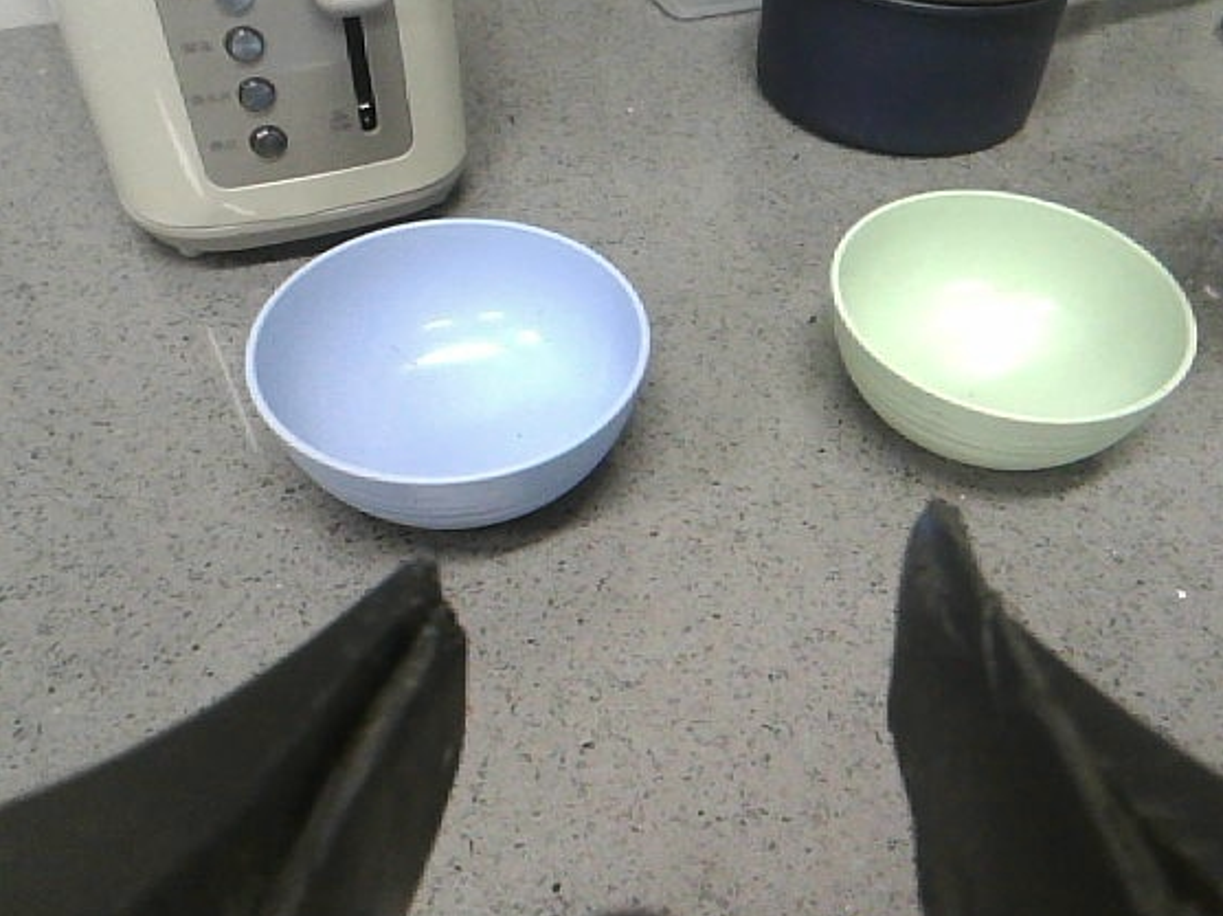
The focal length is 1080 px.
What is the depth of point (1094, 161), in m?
0.578
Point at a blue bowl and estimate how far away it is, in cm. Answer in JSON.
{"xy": [446, 367], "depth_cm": 42.0}
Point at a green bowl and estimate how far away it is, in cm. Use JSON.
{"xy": [1008, 328], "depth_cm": 46.1}
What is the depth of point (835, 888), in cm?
30.2
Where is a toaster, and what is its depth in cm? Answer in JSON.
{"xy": [266, 66], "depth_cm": 41.2}
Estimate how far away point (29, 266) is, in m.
0.466
